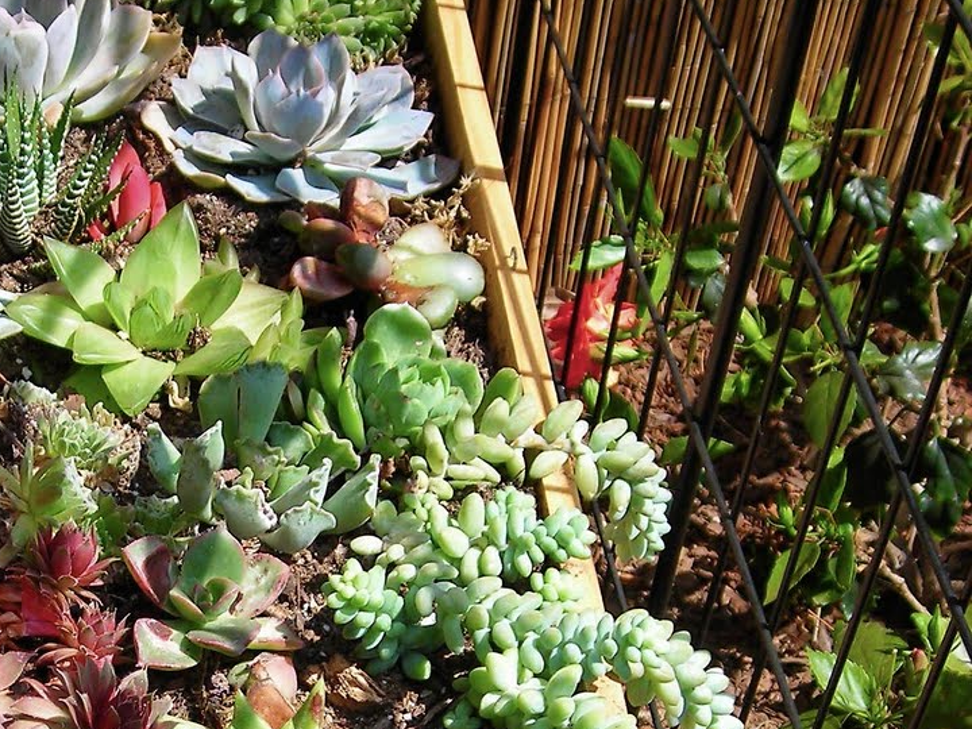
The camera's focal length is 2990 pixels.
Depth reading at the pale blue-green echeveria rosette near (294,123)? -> approximately 39.5 inches
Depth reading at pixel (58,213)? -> approximately 39.0 inches
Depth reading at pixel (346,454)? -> approximately 36.0 inches
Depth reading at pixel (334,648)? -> approximately 34.8 inches
